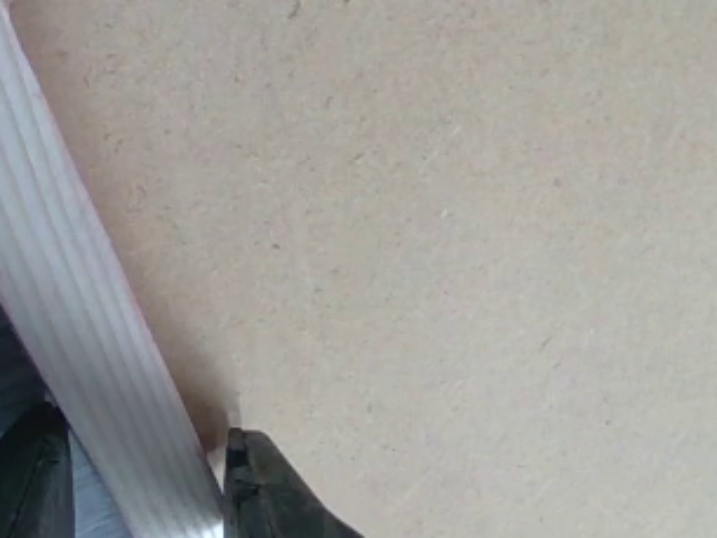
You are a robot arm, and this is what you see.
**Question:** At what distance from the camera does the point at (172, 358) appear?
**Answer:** Looks like 14.9 centimetres.

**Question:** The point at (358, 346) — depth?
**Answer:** Close to 17.0 centimetres.

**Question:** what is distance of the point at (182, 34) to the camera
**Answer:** Roughly 12.5 centimetres.

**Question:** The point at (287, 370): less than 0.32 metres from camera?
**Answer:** yep

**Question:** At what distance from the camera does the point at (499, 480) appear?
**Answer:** Its depth is about 21.6 centimetres.

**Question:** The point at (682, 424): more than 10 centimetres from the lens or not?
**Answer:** yep

